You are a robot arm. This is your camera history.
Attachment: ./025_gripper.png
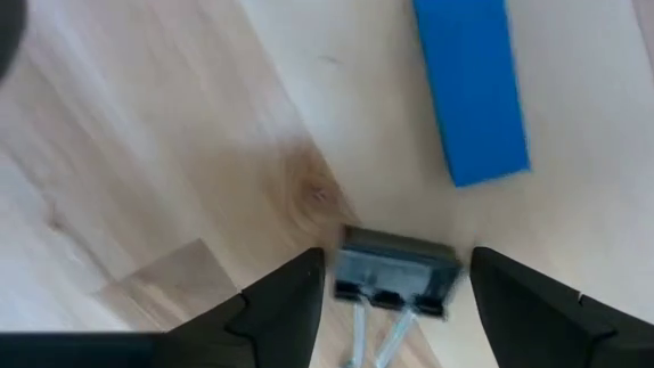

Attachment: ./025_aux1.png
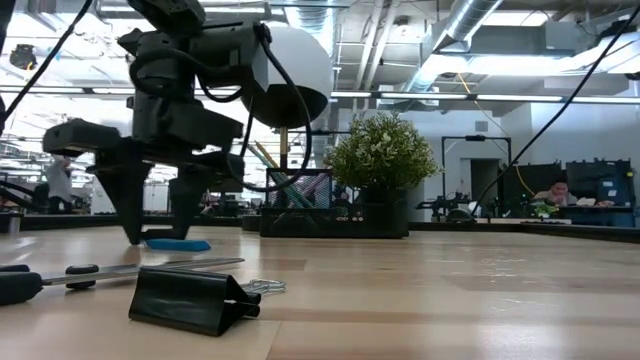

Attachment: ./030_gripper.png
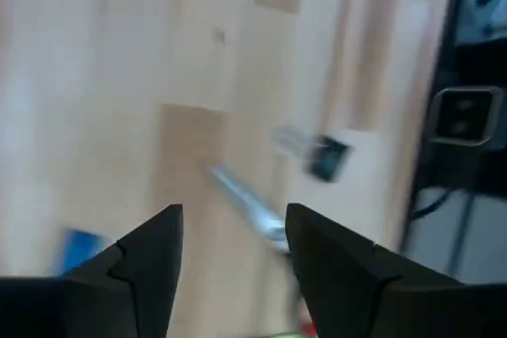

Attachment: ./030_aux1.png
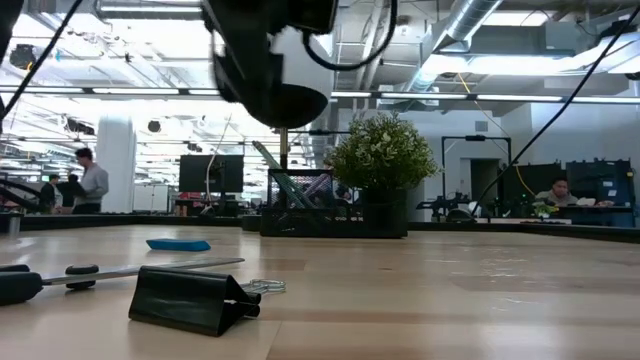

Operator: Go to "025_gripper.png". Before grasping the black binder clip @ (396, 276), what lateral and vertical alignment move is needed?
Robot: left 0.2cm, down 0.1cm
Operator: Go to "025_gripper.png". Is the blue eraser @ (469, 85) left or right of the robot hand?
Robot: right
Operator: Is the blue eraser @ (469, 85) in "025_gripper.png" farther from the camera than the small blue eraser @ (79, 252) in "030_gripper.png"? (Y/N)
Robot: N
